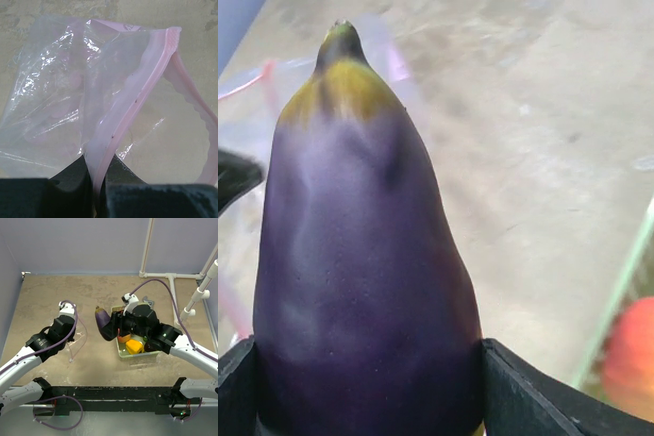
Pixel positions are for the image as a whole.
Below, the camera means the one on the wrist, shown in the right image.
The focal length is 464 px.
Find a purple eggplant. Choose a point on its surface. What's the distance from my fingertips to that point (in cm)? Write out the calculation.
Where the fingertips would meet: at (372, 343), depth ≈ 14.8 cm
Purple eggplant: at (360, 287), depth ≈ 10.3 cm
Forward = object depth − fingertip depth = 10.3 − 14.8 = -4.5 cm
Right of the fingertips ≈ -0.2 cm
Down from the fingertips ≈ -2.0 cm
Total distance = √(forward² + right² + down²) = √((-4.5)² + (-0.2)² + (-2.0)²) = 4.9 cm
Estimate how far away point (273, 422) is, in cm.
11.4
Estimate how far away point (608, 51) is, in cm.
37.5
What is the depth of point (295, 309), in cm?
10.5
